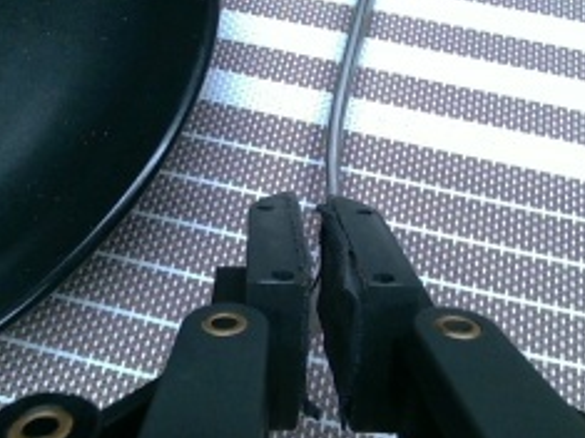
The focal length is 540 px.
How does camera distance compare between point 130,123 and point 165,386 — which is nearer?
point 165,386

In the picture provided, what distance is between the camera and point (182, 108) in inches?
4.59

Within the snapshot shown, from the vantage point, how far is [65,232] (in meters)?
0.108

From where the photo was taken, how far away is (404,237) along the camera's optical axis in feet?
0.454

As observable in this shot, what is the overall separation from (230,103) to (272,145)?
0.059 ft

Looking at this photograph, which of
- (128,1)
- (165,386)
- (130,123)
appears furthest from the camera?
(128,1)

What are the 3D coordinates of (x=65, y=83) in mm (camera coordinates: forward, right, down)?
(139, -60, -36)

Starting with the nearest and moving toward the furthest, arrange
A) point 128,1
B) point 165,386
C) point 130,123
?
point 165,386 < point 130,123 < point 128,1

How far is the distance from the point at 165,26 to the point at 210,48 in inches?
0.78

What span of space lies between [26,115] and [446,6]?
0.127 metres

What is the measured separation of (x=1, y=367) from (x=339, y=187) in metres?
0.092

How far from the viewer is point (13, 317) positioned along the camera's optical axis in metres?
0.097

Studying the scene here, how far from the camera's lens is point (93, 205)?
0.110m

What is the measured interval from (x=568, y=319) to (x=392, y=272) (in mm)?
75

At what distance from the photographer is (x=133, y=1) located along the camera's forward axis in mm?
145

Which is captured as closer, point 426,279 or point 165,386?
point 165,386

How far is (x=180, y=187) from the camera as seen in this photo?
140 mm

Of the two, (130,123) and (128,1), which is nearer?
(130,123)

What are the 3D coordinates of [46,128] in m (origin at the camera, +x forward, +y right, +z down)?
(0.134, -0.062, -0.023)

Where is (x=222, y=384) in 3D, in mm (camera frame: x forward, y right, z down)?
(61, -8, 19)

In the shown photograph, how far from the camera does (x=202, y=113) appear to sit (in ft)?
0.490

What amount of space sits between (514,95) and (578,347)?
71 millimetres

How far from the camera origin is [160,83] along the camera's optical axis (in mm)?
127
